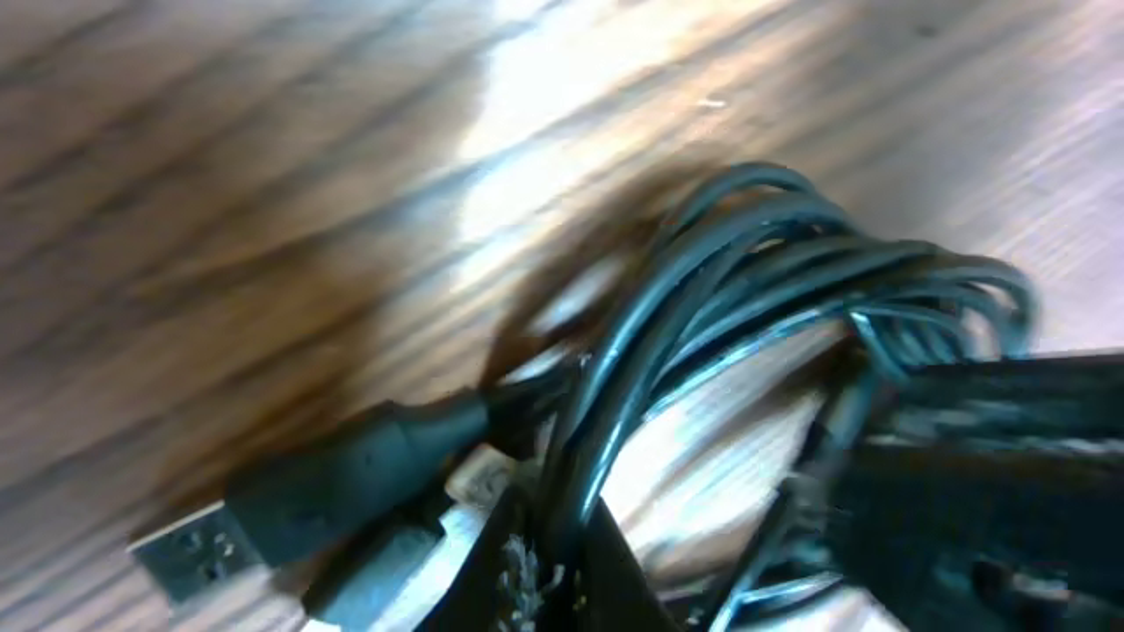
[INFO] the USB plug width (centimetres): 1.3
[INFO] the USB plug distance to camera (centimetres): 8.2
